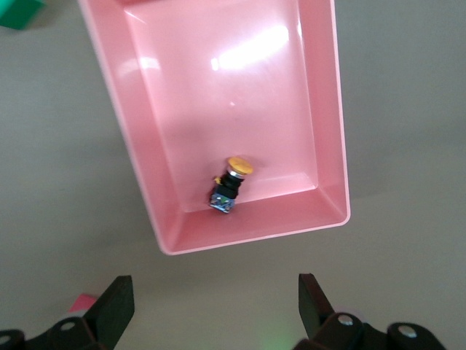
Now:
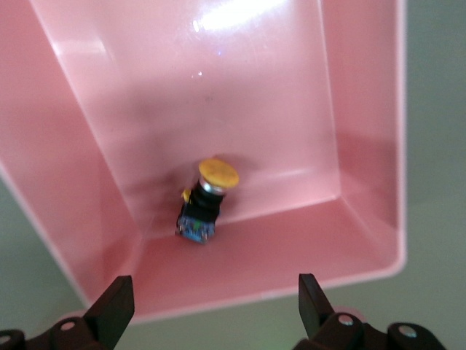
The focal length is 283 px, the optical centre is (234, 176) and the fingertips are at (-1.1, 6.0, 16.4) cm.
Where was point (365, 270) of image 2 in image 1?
[329, 224]
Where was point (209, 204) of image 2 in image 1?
[233, 185]
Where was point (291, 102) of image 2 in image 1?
[287, 124]
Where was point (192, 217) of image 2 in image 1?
[221, 194]
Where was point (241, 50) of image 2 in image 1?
[257, 90]
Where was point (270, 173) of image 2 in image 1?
[273, 170]
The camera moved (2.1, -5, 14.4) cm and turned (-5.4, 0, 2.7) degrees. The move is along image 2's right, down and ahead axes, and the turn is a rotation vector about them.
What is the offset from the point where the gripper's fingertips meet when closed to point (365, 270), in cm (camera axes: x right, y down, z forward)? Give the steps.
In image 1: (329, 224)
Lens distortion: small
Corrected for the turn = (329, 224) rotated by (5.4, 0, -2.7) degrees = (329, 192)
Disparity in y = 192 − 270 = -78 px
Pixels from centre = 192 − 176 = 16 px
Depth = (focal length × move down − pixels from centre × move ahead) / disparity = (283 × (-5) − 16 × 14.4) / (-78) = (-1415 − 230.4) / (-78) = -1645.4 / (-78) = 21.1 cm
Right of the camera ≈ 9.9 cm
Down from the camera ≈ 7.2 cm
From the fingertips = (right, down, depth) − fingertips = (9.9, 7.2, 21.1) − (-1.1, 6.0, 16.4) = (11.0, 1.2, 4.7) cm
If I closed now, would that point be between the fingertips? no
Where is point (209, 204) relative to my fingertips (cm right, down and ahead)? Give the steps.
In image 1: (233, 185)
Lens distortion: small
Corrected for the turn = (233, 185) rotated by (5.4, 0, -2.7) degrees = (233, 158)
Disparity in y = 158 − 204 = -46 px
Pixels from centre = 158 − 176 = -18 px
Depth = (focal length × move down − pixels from centre × move ahead) / disparity = (283 × (-5) − (-18) × 14.4) / (-46) = (-1415 − (-259.2)) / (-46) = -1155.8 / (-46) = 25.1 cm
Right of the camera = (x − centre x) × depth / focal length = (209 − 234) × 25.1 / 283 = -2.2 cm
Down from the camera = (y − centre y) × depth / focal length = (204 − 176) × 25.1 / 283 = 2.5 cm
From the fingertips = (right, down, depth) − fingertips = (-2.2, 2.5, 25.1) − (-1.1, 6.0, 16.4) = (-1.1, -3.5, 8.7) cm
If I closed now, would that point be between the fingertips? no
